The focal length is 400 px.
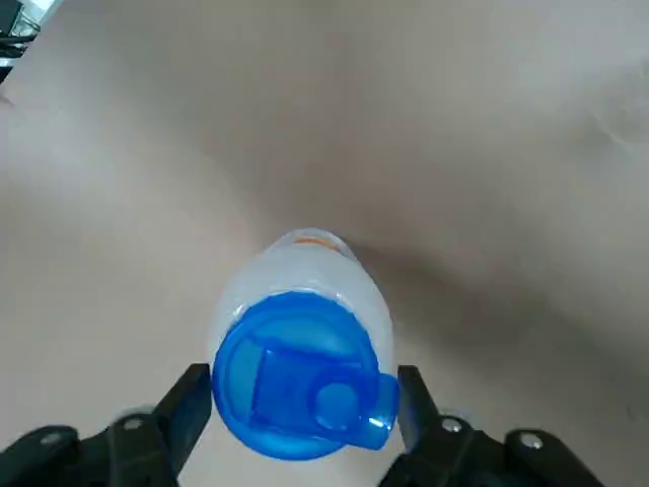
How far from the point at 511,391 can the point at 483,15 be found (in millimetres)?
366

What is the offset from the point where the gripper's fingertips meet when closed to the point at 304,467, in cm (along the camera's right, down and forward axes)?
(-1.4, 17.7, 25.1)

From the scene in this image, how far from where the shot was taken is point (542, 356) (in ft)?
1.300

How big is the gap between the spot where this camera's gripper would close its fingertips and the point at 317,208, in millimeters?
240

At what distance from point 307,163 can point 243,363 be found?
267mm

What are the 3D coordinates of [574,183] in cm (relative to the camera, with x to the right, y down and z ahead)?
(24.0, -6.4, 37.7)

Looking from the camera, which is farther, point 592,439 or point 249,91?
point 592,439

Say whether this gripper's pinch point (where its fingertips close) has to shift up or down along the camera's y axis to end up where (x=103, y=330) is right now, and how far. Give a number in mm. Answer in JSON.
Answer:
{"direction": "down", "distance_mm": 31}

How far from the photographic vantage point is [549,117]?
370 mm

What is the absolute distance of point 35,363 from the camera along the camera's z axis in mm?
394

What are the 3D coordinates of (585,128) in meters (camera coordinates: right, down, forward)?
(0.247, -0.115, 0.371)

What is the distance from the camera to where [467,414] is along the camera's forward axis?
0.402 metres

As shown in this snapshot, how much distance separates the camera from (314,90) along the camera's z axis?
1.204 ft

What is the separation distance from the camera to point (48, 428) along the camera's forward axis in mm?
98

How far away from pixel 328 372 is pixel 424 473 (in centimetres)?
5.9

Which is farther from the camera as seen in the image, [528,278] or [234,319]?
[528,278]

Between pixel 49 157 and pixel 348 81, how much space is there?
29.4cm

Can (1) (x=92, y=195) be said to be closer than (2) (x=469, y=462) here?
No

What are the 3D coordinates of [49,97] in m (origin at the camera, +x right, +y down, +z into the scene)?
(-0.261, -0.142, 0.367)

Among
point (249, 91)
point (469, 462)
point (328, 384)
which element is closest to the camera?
point (469, 462)

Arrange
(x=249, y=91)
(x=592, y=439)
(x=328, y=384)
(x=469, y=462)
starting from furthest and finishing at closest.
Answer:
1. (x=592, y=439)
2. (x=249, y=91)
3. (x=328, y=384)
4. (x=469, y=462)

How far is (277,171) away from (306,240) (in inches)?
7.11

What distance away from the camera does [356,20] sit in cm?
36.0

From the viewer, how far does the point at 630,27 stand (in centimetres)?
36.0

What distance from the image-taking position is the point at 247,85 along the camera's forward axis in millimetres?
366

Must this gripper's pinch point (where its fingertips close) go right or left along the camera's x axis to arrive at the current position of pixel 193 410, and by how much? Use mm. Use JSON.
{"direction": "left", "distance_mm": 35}

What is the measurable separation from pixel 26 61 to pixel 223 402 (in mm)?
402
